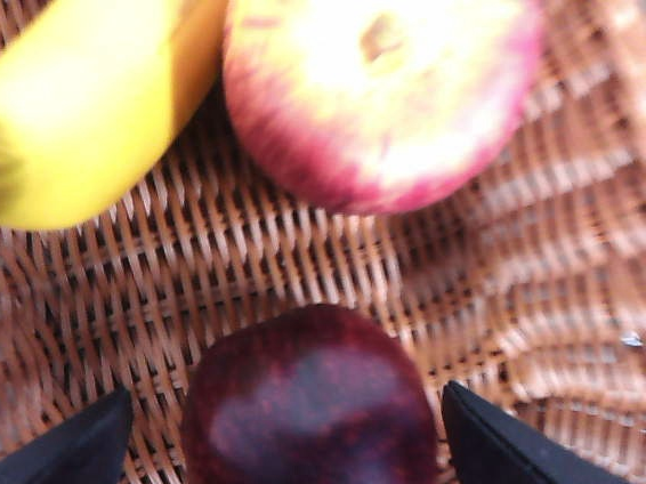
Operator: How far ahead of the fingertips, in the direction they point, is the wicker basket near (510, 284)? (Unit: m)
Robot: about 0.038 m
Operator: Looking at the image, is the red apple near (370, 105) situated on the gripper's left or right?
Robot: right
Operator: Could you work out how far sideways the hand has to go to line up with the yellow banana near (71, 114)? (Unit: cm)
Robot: 4.2 cm left
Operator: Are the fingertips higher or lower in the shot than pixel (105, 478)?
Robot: higher
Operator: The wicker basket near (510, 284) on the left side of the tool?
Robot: nope
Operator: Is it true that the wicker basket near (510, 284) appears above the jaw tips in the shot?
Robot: yep
